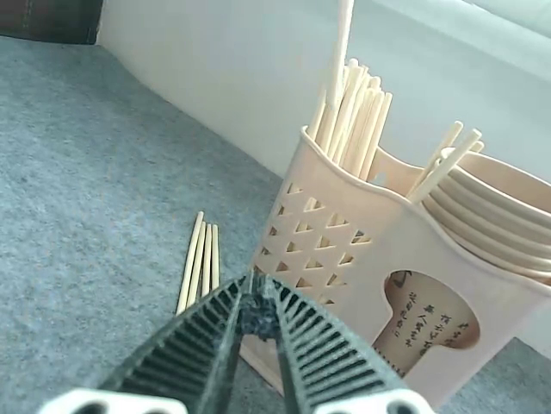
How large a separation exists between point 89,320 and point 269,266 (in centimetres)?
11.9

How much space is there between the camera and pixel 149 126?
1.696 feet

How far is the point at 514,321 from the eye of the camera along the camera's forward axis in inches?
6.84

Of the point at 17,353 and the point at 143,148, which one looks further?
the point at 143,148

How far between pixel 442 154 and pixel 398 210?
1.77 inches

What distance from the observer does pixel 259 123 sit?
0.549 metres

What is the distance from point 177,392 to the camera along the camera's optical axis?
0.257ft

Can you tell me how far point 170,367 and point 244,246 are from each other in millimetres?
293

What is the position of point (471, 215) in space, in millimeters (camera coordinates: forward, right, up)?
(167, 80, -3)

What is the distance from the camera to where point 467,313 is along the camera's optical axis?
0.185 metres

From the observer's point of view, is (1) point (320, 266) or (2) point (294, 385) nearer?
(2) point (294, 385)

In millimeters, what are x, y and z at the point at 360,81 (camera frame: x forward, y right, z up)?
(223, 43, 72)

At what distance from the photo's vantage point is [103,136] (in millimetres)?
446

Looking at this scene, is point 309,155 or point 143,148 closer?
point 309,155

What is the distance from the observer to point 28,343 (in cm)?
22.0

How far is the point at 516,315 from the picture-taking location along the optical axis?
17.2 cm

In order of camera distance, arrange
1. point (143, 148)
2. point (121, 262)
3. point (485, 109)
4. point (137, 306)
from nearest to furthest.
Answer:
1. point (137, 306)
2. point (121, 262)
3. point (485, 109)
4. point (143, 148)

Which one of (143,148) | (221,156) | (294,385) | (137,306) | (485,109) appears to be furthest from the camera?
(221,156)

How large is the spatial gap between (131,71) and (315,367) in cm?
68.4

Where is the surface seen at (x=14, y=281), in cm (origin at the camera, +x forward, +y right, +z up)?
(24.9, -17.4, -4.7)

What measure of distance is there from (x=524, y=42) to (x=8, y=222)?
18.01 inches

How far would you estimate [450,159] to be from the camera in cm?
17.0

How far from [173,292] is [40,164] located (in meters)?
0.188
